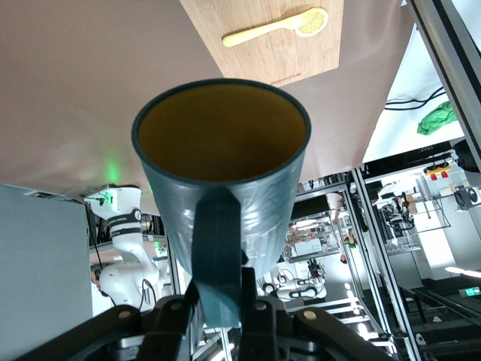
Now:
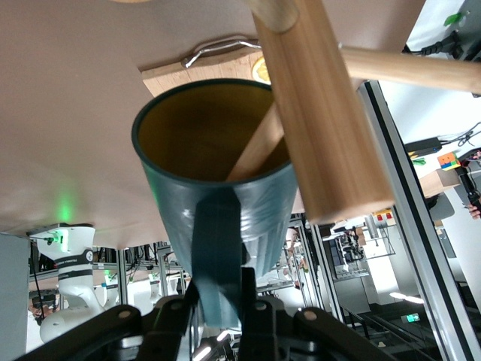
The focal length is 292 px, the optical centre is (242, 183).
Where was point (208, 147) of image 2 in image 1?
moved
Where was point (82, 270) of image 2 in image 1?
[132, 228]
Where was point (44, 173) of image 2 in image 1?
[89, 121]
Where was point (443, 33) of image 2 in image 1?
out of view
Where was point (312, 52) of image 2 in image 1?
out of view
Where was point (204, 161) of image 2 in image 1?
moved
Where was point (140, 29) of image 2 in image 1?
out of view
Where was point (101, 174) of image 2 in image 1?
hidden
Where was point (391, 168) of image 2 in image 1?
[456, 71]
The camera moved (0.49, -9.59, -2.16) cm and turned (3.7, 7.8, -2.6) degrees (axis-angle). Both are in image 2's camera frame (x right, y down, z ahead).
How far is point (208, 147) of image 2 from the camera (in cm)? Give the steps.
Match in image 1: it moved, so can't triangulate
Depth ≈ 16.9 cm
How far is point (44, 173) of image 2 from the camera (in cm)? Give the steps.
Match in image 1: (89, 121)
Lens distortion: small
With the camera's turn undone = (89, 121) rotated by (-3.7, -7.8, 2.6) degrees = (39, 128)
Parallax in y = 128 - 173 = -45 px
Pixels from centre = 128 - 183 = -55 px
Depth = (focal length · move down - pixels from centre · move ahead) / parallax = (292 · (-9.59) - (-55) · (-2.16)) / (-45) = (-2800.28 - 118.8) / (-45) = -2919.08 / (-45) = 64.9 cm
